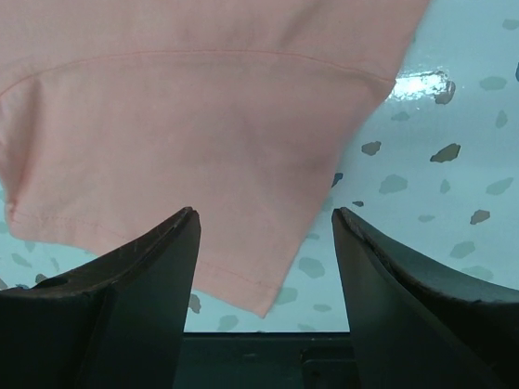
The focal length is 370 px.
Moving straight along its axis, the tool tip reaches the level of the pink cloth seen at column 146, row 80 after 76 millimetres.
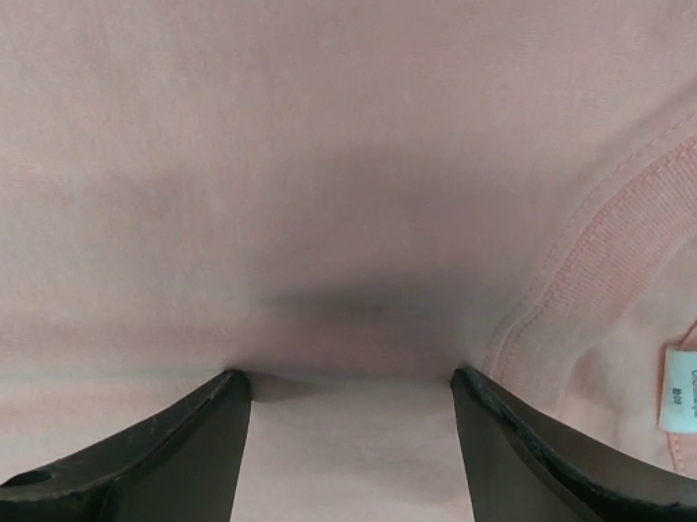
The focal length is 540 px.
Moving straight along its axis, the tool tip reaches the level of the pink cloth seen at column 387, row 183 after 22 millimetres.
